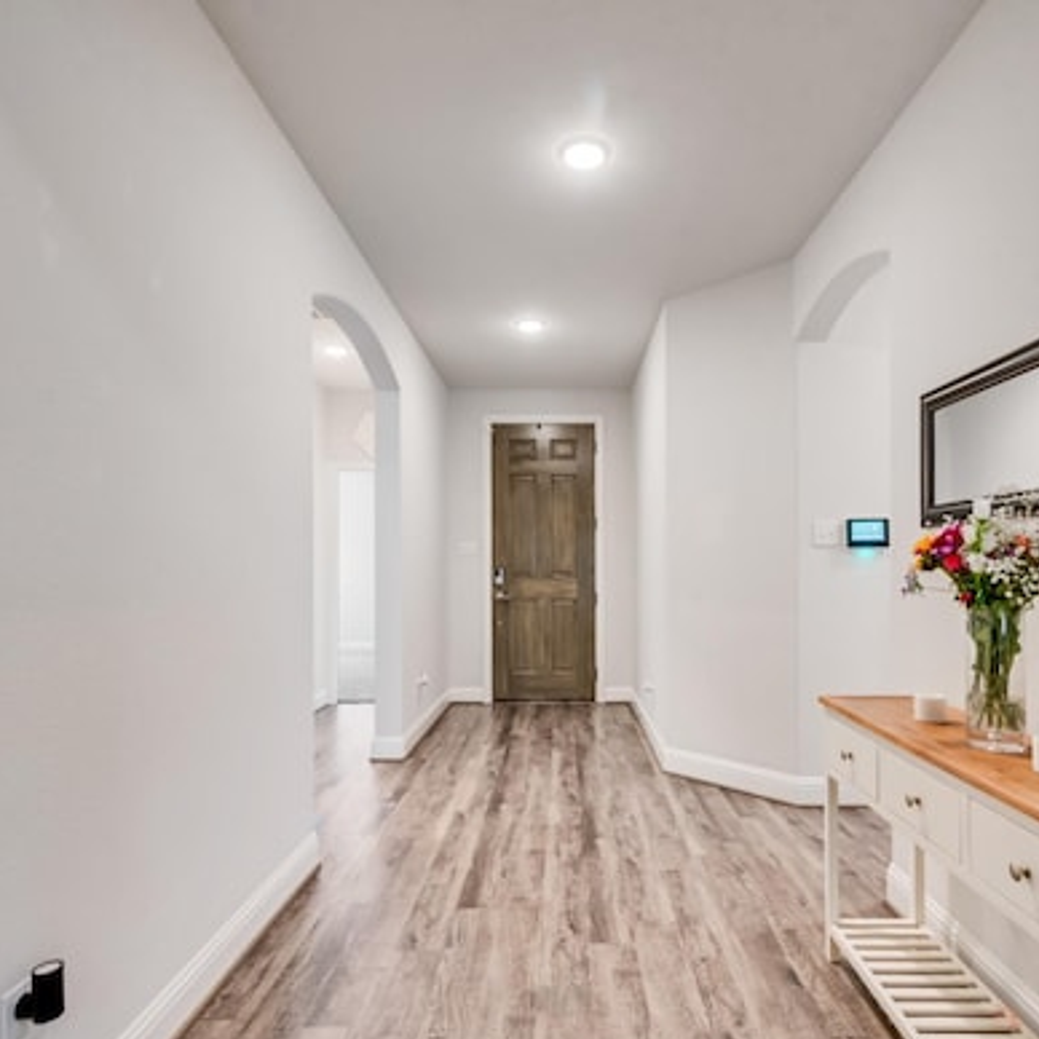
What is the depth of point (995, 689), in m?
1.633
